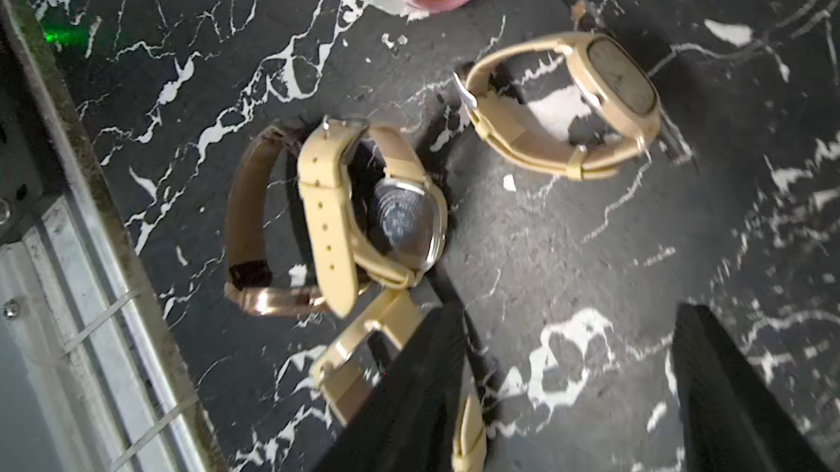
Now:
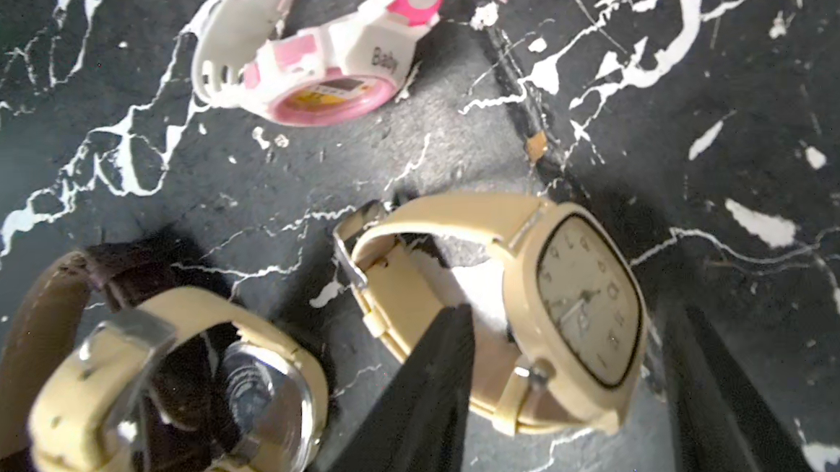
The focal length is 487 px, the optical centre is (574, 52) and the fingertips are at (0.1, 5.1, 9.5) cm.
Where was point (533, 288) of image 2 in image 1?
[587, 61]
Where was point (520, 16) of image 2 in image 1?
out of view
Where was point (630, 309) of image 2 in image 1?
[648, 89]
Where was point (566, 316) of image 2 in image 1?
[610, 79]
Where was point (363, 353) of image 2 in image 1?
[468, 177]
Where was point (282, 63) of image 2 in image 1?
out of view
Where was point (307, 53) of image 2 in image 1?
out of view
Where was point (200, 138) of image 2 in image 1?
[343, 50]
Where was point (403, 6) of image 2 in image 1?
out of view
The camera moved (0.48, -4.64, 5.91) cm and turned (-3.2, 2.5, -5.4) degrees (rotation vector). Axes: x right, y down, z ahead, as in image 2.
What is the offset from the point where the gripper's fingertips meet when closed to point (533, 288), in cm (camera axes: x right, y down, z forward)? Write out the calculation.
Same point in image 1: (587, 61)
Lens distortion: small
With the camera's turn undone = (587, 61) rotated by (3.2, -2.5, 5.4) degrees = (566, 34)
Shift in y = 34 - 288 = -254 px
Pixels from centre = 34 - 52 = -18 px
Depth = (focal length × move down - pixels from centre × move ahead) / shift = (487 × (-4.64) - (-18) × 5.91) / (-254) = (-2259.68 - (-106.38)) / (-254) = -2153.3 / (-254) = 8.5 cm
Right of the camera ≈ -0.7 cm
Down from the camera ≈ 3.8 cm
From the fingertips = (right, down, depth) - fingertips = (-0.7, 3.8, 8.5) - (0.1, 5.1, 9.5) = (-0.8, -1.3, -1.0) cm
Would closing now pinch that exact spot? maybe
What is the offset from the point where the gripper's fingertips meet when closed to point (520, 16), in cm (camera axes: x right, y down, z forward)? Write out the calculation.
Same point in image 1: out of view, so can't triangulate
Depth ≈ 12.0 cm
Right of the camera = (x - centre x) × depth / focal length = (520 - 574) × 12.0 / 487 = -1.3 cm
Down from the camera = (y - centre y) × depth / focal length = (16 - 52) × 12.0 / 487 = -0.9 cm
From the fingertips = (right, down, depth) - fingertips = (-1.3, -0.9, 12.0) - (0.1, 5.1, 9.5) = (-1.4, -6.0, 2.5) cm
Would closing now pinch that exact spot? no
